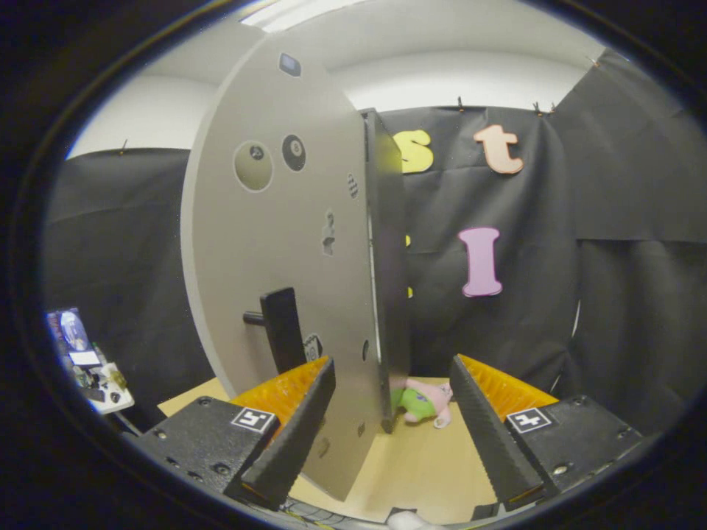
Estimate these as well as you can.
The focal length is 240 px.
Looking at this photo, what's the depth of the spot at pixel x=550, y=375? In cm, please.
80cm

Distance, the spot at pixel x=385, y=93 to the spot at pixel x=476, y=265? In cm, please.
122cm

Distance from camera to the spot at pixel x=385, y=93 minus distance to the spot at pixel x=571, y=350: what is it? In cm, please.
32cm

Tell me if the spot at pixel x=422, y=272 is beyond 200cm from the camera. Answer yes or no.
no

